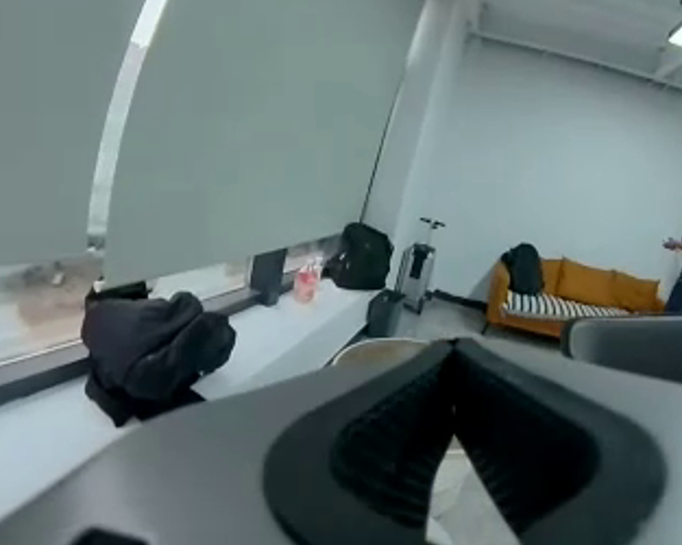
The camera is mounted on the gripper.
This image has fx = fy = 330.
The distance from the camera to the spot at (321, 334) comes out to 1.5 meters.
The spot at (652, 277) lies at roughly 2.4 meters from the camera.
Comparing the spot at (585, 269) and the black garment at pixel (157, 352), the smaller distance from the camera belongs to the black garment at pixel (157, 352).
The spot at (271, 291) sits 1.5 meters from the camera.
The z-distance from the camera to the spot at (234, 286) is 1.5 meters.
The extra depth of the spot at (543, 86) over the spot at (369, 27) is 1.1 meters.
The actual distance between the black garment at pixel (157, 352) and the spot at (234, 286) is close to 0.7 meters.
